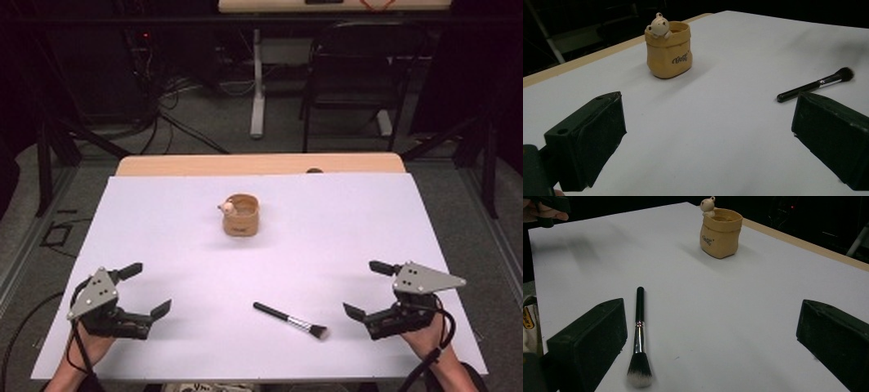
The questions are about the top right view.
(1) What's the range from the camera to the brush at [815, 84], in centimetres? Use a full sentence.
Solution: Measured from the camera, the brush at [815, 84] is 26.6cm away.
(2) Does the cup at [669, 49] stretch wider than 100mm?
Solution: No.
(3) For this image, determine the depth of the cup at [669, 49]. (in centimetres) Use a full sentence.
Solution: The range from the camera to the cup at [669, 49] is 28.3cm.
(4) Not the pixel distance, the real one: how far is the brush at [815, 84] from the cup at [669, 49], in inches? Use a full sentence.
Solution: The distance from the brush at [815, 84] to the cup at [669, 49] is 9.1in.
